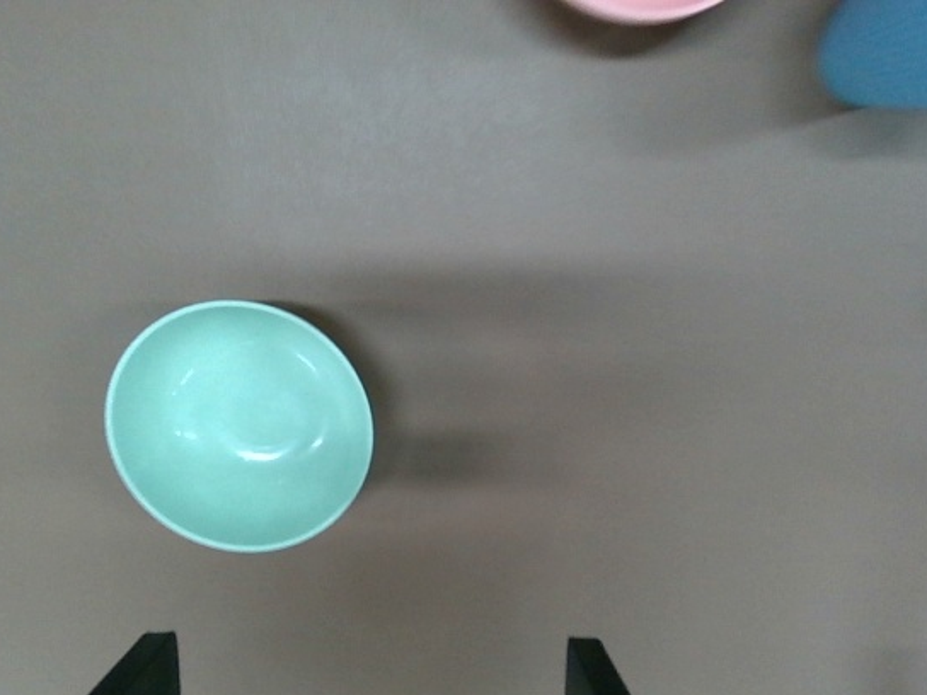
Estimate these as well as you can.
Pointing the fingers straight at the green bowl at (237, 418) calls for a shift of 9.4cm left and 3.0cm up.
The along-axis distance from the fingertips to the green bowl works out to 22.5cm.
